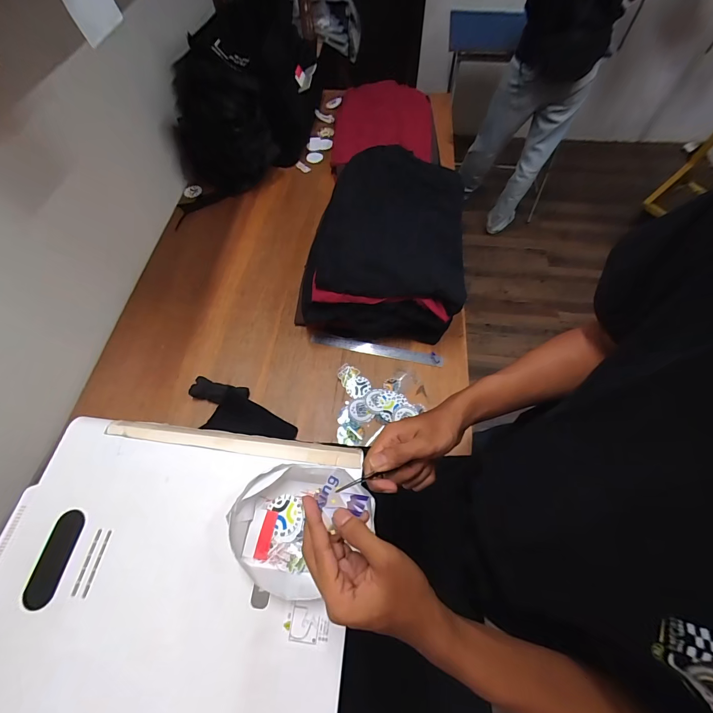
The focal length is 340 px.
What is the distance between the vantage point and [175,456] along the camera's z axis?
21.56 inches

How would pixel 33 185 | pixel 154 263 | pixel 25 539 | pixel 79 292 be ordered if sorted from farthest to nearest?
1. pixel 154 263
2. pixel 79 292
3. pixel 33 185
4. pixel 25 539

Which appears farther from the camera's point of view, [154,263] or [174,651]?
[154,263]

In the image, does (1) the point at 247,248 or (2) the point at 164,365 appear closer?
(2) the point at 164,365

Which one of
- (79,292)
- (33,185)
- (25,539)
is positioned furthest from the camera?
(79,292)

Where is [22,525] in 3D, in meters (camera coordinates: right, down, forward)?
(-0.501, 0.253, 0.507)

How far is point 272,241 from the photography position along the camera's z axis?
996mm

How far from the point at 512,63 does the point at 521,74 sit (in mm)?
89

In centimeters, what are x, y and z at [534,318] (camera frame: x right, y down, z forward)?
(94.0, -20.1, 178.5)

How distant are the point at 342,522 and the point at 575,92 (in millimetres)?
2003

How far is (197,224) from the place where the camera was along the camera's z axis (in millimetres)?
994

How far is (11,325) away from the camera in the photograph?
2.448ft

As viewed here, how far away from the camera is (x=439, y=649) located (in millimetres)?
277

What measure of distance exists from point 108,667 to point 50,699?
0.229 feet

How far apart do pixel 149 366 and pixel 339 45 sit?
1680 mm

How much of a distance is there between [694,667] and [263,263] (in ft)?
3.271

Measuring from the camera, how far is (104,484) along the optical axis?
0.529m

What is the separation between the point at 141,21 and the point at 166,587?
5.078ft

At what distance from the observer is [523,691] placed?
27.7cm

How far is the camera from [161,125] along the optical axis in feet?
3.218

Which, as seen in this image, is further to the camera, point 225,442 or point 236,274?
point 236,274

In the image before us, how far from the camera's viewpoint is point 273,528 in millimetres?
495

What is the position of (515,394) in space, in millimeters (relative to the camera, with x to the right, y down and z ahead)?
(196, 47, 416)
